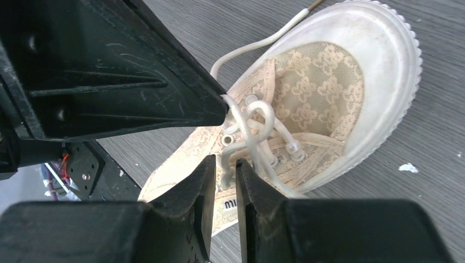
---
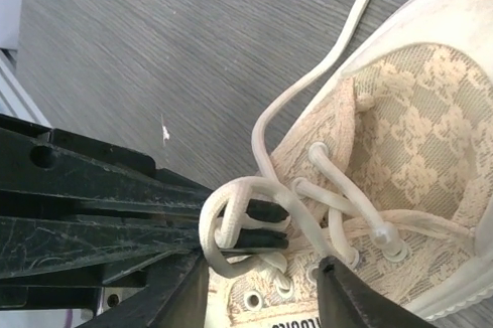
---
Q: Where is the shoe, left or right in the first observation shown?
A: right
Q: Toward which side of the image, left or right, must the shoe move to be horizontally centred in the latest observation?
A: left
